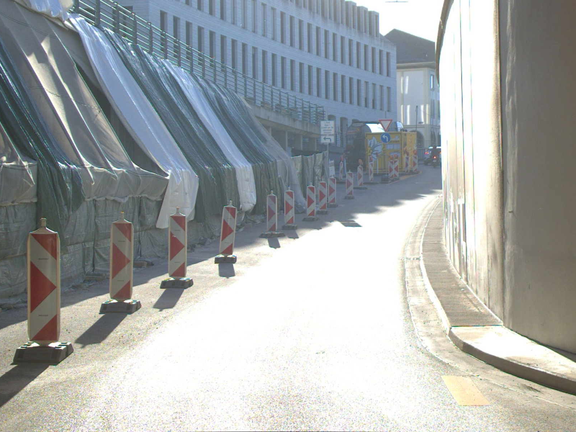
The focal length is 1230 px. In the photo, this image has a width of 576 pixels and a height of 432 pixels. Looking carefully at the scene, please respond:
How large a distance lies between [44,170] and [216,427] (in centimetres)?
1029

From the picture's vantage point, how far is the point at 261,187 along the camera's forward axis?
39987mm

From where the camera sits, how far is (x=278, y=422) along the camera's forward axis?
28.1ft

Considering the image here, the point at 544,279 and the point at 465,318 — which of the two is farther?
the point at 465,318

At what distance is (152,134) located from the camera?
93.4 ft

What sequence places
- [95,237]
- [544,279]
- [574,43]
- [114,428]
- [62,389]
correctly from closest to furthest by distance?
[114,428], [62,389], [574,43], [544,279], [95,237]

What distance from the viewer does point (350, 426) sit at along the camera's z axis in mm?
8431

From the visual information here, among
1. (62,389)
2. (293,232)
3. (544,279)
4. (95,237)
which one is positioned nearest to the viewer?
(62,389)

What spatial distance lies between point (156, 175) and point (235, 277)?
4.02 meters

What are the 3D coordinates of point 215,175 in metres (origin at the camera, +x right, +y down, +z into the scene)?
(-1.90, -1.04, 32.04)

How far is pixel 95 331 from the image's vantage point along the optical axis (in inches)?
553

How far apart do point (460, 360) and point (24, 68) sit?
36.2 feet

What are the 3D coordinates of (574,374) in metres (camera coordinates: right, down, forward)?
(2.34, 1.29, 10.14)

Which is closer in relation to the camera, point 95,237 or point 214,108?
point 95,237

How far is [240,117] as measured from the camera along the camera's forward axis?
44.2 meters

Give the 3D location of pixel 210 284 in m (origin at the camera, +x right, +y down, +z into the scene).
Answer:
(-1.30, 1.15, 20.72)

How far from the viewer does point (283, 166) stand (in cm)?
4511

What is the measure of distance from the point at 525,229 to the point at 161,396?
4914 mm

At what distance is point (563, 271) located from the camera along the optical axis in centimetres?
1143

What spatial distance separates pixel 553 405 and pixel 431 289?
424 inches

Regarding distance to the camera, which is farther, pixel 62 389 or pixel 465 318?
pixel 465 318

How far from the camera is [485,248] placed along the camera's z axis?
58.3ft

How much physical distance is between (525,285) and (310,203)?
3423 centimetres
